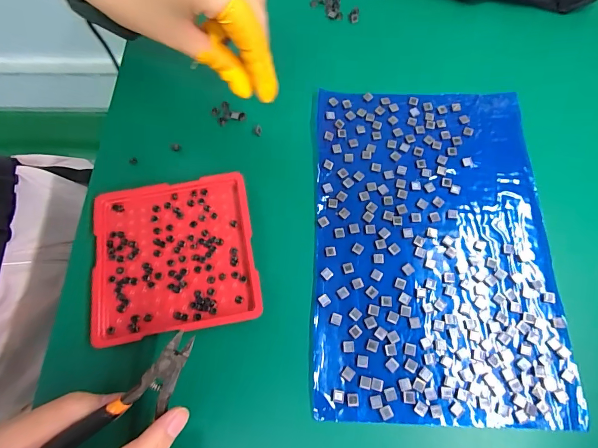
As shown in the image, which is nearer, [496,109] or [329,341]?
[329,341]

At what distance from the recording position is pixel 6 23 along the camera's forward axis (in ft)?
3.155

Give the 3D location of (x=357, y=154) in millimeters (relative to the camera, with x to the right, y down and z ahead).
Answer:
(42, -50, 262)

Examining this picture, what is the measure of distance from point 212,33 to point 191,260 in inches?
5.46

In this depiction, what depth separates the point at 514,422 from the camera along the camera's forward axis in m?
0.198

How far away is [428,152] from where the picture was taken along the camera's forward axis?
26.3cm

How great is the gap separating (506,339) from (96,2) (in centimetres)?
29.8

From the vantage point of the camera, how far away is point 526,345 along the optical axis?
0.696 feet

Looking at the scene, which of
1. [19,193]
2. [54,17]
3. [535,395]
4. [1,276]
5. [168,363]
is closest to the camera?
[168,363]

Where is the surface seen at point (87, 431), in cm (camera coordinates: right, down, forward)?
(-10.2, 10.0, 17.7)

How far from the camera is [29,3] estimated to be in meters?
0.936

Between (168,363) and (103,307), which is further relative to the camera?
(103,307)

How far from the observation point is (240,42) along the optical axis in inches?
7.97

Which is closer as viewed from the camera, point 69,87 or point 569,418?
point 569,418

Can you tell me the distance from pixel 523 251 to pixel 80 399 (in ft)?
0.877

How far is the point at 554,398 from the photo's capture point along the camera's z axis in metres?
0.200

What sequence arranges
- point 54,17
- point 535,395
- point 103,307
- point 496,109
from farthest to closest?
point 54,17 > point 496,109 > point 103,307 > point 535,395

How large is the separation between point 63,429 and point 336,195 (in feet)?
0.648

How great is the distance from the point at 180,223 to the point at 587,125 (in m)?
0.363

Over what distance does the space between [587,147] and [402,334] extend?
0.269m

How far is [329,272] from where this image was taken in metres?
0.228

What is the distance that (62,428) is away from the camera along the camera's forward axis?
0.174 m

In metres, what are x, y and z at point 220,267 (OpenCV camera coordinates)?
(-0.050, 0.028, 0.234)
